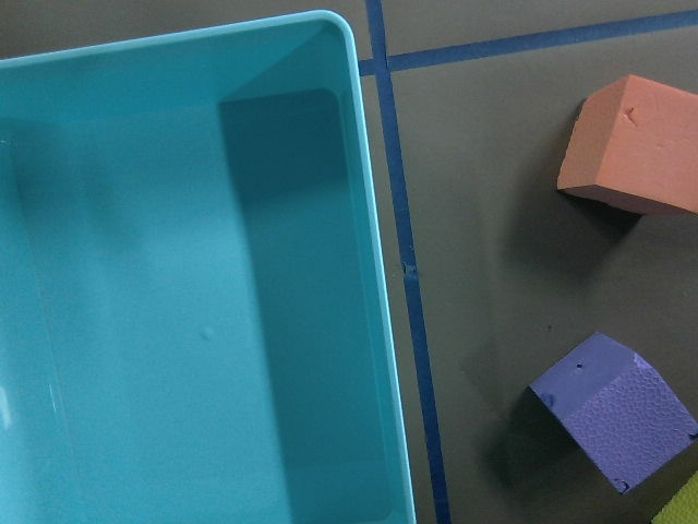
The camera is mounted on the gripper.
Q1. From where this photo was taken, how far away is the surface at <139, 435>, in cm? Answer in JSON.
A1. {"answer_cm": 35.9}

Q2. What's the camera depth reading for the surface at <504, 496>, in cm? Answer in JSON.
A2. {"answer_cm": 36.2}

Q3. Compute the depth of the surface at <678, 353> in camera coordinates. In cm, please. Answer in JSON.
A3. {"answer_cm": 34.9}

Q4. Tell me the distance between the surface at <504, 496> and the surface at <98, 120>. In cm, please. Answer in JSON.
A4. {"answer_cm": 38.0}

Q5. please estimate depth for the surface at <417, 266>
In cm, please. Answer in JSON.
A5. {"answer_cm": 34.4}

Q6. From this vantage point, how far off is the surface at <79, 265>, in cm? Answer in JSON.
A6. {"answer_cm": 34.5}

Q7. Please report the distance between the lens and the surface at <98, 120>. In cm, please. Answer in JSON.
A7. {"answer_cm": 33.4}

